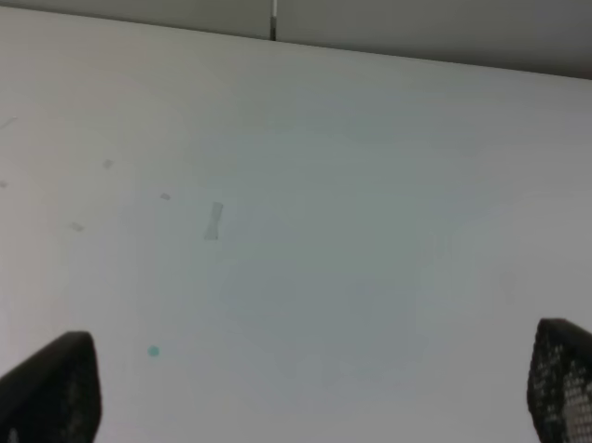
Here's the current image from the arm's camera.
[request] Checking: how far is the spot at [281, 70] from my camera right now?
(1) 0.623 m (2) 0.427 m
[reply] (1)
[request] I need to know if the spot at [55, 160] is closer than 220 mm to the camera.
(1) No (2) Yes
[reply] (1)
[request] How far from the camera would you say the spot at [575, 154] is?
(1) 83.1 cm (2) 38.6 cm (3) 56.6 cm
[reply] (3)
